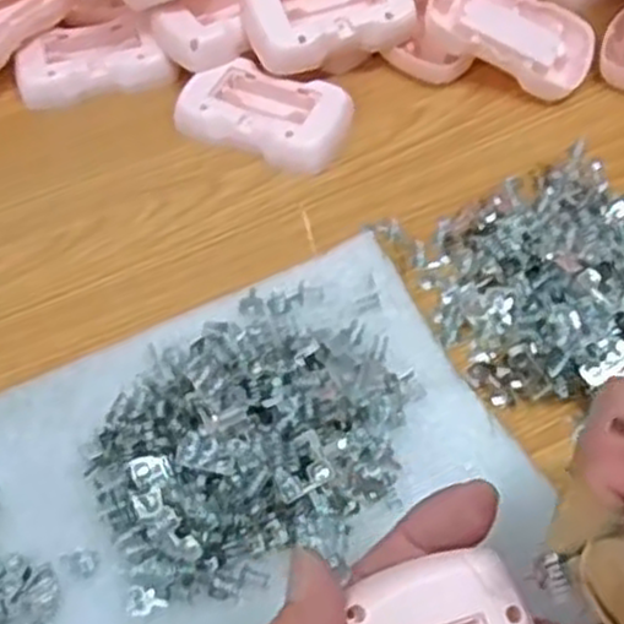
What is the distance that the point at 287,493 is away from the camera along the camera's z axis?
32.6cm

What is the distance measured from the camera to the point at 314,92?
47.1 centimetres

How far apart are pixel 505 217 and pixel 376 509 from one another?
6.11 inches

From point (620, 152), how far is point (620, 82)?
0.042m

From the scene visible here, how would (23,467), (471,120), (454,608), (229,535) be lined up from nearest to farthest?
1. (454,608)
2. (229,535)
3. (23,467)
4. (471,120)

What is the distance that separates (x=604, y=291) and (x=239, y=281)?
0.156m

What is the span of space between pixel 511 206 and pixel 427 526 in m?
0.201

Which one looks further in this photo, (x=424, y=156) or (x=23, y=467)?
(x=424, y=156)

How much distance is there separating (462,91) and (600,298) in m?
0.163

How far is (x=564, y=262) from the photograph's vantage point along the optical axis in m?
0.385

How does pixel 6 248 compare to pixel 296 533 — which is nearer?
pixel 296 533

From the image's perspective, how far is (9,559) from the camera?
1.084 ft

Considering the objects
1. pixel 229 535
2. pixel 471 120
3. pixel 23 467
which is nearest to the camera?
pixel 229 535

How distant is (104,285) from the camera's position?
1.360 ft

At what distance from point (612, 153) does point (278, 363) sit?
0.743 ft

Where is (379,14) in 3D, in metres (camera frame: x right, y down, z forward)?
(0.035, -0.155, 0.473)

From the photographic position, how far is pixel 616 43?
0.496 meters

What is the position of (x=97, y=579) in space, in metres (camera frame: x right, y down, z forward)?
(-0.077, 0.096, 0.328)

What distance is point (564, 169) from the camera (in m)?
0.449

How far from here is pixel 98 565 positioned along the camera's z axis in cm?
33.1

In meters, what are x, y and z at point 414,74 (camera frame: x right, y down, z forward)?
(0.056, -0.128, 0.493)

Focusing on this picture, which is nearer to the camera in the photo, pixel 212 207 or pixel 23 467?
pixel 23 467

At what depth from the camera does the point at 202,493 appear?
1.056 ft
